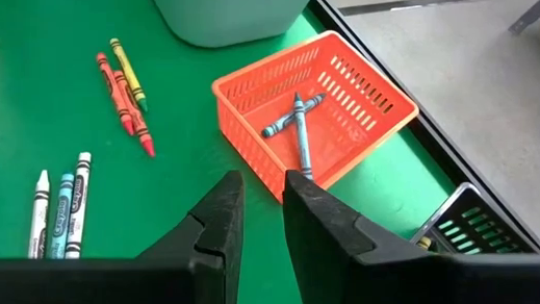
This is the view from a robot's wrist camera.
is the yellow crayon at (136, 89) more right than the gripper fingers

no

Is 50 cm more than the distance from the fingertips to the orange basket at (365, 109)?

yes

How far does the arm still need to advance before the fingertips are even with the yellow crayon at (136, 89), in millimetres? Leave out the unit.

198

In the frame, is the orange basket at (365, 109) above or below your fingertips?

above

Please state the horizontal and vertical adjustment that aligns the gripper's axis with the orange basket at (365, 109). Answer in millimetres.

114 right, then 41 down

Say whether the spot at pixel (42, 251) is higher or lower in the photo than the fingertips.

lower

